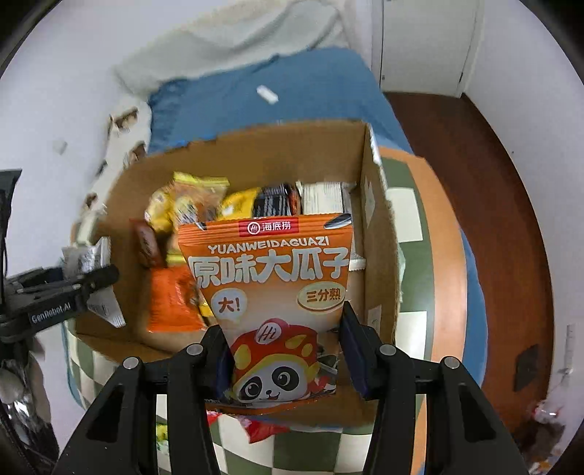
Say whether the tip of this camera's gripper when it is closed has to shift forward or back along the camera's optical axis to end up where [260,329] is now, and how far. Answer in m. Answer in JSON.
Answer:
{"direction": "back", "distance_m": 0.043}

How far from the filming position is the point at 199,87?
3.139 feet

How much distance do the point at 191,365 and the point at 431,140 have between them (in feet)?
5.263

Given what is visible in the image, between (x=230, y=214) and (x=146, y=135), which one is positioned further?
(x=146, y=135)

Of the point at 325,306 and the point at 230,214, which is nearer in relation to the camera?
the point at 325,306

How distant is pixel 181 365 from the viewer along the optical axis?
0.063 meters

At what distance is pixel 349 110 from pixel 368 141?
708 millimetres

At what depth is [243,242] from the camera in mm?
76

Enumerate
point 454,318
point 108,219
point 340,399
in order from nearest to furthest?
point 340,399, point 454,318, point 108,219

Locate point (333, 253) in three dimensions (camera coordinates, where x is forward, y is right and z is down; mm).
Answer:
(82, 16, 2)

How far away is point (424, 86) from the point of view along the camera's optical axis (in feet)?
3.918

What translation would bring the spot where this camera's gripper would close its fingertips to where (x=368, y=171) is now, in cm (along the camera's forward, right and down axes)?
(7.1, 7.4, -10.9)

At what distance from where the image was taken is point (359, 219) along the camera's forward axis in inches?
9.46

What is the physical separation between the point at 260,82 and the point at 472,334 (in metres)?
1.192

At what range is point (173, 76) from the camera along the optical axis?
3.111 feet

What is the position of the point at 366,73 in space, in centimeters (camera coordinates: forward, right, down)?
(78.8, 35.9, -81.7)

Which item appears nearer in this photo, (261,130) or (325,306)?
(325,306)

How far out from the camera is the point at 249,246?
3.00 inches

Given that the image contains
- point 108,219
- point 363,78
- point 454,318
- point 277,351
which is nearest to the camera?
point 277,351

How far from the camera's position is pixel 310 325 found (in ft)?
0.301

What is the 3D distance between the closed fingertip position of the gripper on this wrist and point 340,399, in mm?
84

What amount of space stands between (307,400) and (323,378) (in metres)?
0.014

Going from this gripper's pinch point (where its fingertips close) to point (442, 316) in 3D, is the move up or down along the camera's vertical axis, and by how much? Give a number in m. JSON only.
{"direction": "down", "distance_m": 0.031}

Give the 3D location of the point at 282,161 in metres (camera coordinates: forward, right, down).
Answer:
(0.240, -0.009, -0.095)

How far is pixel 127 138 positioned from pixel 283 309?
1.256m

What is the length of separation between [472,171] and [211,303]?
159.9 centimetres

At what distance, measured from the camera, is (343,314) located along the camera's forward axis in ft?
0.320
